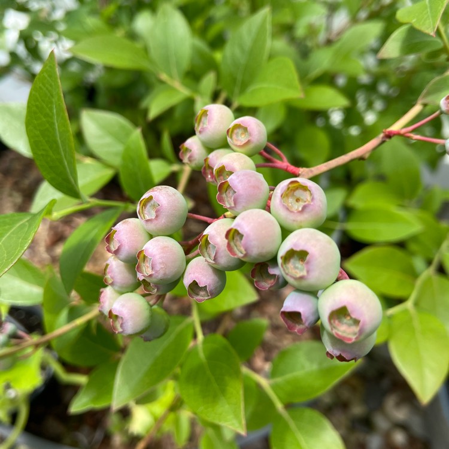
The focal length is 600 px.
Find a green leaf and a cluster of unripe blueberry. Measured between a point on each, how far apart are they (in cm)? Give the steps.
Green leaf: at (51, 131), depth: about 13.0 cm
Cluster of unripe blueberry: at (236, 245), depth: about 10.9 cm
Gap across the image: about 4.7 cm
Depth gap = 13.0 - 10.9 = 2.1 cm
Total distance = sqrt(gap across the image^2 + depth gap^2) = sqrt(4.7^2 + 2.1^2) = 5.1 cm
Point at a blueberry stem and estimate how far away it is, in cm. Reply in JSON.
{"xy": [197, 322], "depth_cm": 16.9}
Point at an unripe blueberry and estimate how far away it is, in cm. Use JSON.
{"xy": [309, 260], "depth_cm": 10.5}
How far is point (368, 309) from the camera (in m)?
0.103
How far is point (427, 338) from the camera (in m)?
0.181
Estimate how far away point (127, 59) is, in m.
0.195
